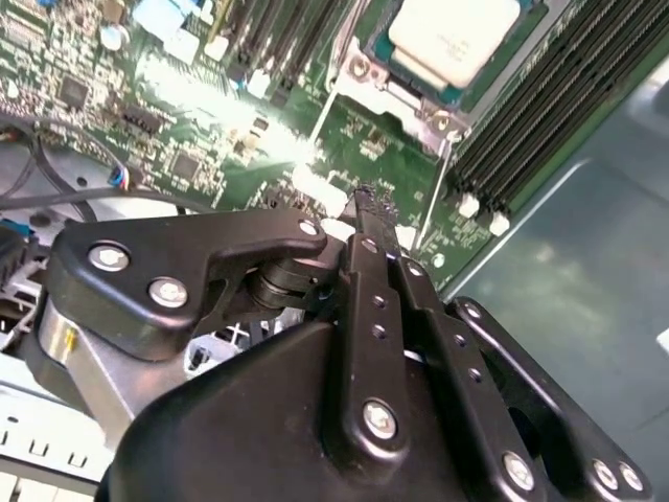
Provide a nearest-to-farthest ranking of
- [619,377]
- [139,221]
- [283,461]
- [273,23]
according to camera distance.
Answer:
1. [283,461]
2. [139,221]
3. [619,377]
4. [273,23]

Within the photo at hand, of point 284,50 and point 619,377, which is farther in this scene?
point 284,50

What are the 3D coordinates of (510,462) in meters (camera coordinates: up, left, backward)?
(-0.034, -0.028, -0.066)

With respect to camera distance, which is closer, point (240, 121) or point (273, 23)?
point (273, 23)

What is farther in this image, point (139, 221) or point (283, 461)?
point (139, 221)

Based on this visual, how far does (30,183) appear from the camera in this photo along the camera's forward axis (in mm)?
208

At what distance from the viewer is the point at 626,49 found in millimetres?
180

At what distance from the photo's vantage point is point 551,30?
0.176 meters

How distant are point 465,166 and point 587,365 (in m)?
0.104

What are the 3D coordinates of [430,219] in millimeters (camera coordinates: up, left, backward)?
(16, -53, -227)

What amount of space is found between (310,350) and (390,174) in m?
0.149

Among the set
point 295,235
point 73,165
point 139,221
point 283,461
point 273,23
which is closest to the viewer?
point 283,461

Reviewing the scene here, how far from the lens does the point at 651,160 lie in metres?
0.168

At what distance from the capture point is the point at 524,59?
0.596 feet

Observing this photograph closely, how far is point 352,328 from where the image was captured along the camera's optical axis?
80 millimetres

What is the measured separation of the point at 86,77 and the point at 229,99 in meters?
0.065

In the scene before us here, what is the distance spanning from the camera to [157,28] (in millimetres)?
169

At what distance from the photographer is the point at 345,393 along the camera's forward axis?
6.4 cm

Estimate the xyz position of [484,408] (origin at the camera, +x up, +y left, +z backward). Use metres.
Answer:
(-0.029, -0.028, -0.075)

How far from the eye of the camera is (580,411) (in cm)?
9.6

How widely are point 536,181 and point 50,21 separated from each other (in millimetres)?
238

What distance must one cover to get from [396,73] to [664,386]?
151 millimetres

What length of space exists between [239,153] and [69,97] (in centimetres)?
8.2
